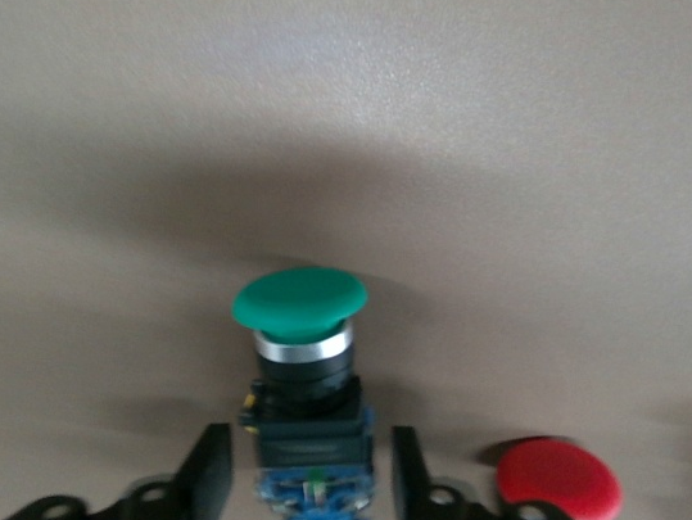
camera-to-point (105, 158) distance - 5.9 inches
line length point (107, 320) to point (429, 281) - 4.2 inches
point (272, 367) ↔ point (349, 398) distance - 1.0 inches
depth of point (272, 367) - 5.7 inches
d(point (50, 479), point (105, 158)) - 4.6 inches
